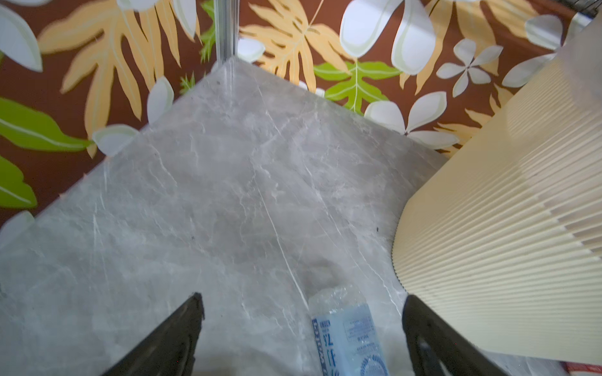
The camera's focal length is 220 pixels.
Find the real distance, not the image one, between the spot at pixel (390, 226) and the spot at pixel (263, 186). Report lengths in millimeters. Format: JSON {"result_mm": 220}
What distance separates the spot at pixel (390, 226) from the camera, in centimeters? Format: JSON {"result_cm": 36.1}
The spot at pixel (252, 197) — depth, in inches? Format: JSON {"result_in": 12.8}
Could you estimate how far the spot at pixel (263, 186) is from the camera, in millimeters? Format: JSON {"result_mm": 338}
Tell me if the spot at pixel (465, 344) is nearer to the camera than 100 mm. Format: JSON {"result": true}
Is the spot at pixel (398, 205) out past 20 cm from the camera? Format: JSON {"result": true}
